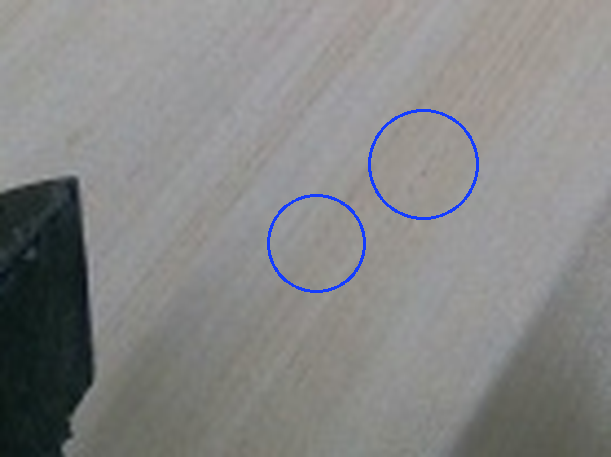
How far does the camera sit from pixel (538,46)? 0.138 metres.
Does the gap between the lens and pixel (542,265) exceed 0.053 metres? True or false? True.
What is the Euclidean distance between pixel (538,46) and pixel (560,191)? 0.023 metres.
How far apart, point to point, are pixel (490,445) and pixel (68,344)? 0.055 metres.
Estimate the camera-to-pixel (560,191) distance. 0.130 metres.
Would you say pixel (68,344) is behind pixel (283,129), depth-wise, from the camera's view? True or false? False.
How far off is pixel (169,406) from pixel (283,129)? 0.040 metres.
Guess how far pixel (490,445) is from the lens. 0.118 metres.
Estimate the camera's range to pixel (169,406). 0.117 metres.
